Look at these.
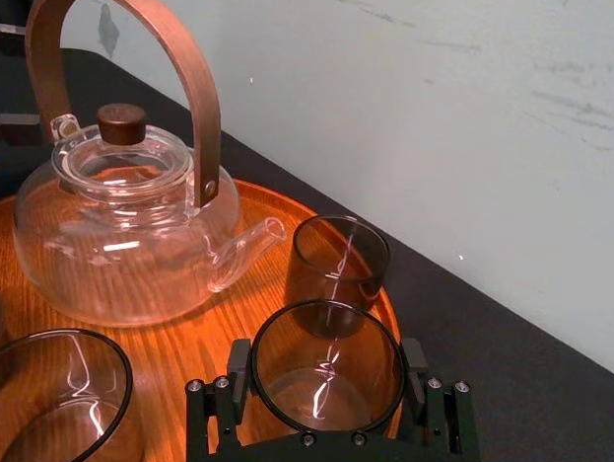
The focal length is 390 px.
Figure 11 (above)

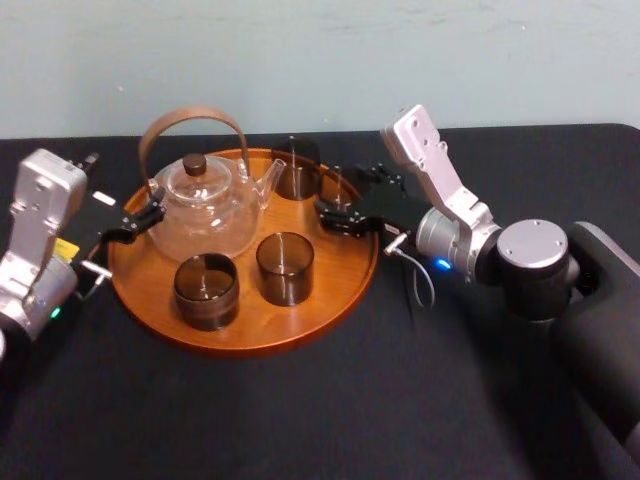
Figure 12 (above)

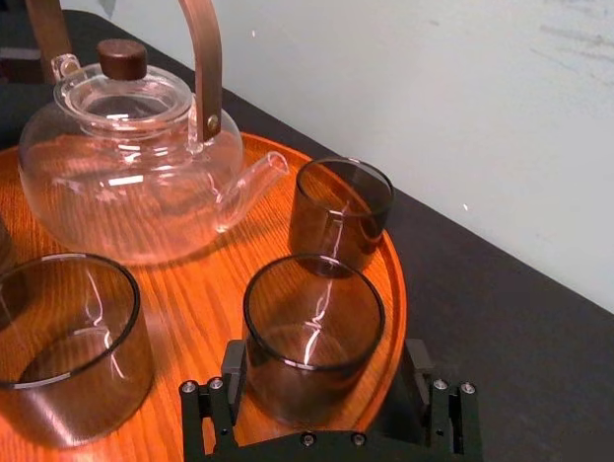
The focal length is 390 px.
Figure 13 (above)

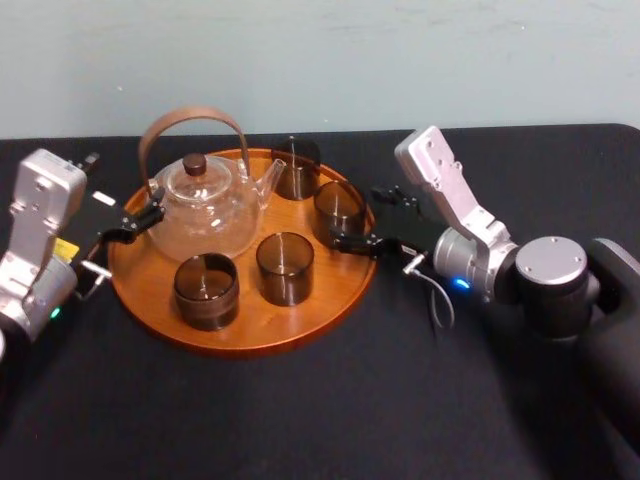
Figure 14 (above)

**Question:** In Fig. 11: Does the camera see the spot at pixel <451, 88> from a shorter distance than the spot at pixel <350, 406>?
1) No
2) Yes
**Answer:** 1

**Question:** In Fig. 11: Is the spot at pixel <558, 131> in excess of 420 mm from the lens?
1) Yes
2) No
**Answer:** 2

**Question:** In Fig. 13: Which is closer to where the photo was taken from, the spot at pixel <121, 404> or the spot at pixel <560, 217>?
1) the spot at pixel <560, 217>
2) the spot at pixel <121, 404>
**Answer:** 2

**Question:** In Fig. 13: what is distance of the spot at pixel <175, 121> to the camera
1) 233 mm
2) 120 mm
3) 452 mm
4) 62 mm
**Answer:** 1

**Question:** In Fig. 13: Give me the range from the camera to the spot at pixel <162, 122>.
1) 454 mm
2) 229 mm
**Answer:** 2

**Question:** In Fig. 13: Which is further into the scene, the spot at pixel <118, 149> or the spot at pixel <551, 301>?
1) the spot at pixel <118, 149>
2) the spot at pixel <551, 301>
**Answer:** 2

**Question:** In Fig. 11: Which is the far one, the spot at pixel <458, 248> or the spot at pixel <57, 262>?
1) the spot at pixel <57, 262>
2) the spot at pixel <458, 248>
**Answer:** 2

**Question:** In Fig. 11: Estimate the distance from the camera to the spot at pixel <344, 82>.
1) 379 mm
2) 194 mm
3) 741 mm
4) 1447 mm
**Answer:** 1

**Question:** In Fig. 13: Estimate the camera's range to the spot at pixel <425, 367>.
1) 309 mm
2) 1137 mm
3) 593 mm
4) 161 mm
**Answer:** 4

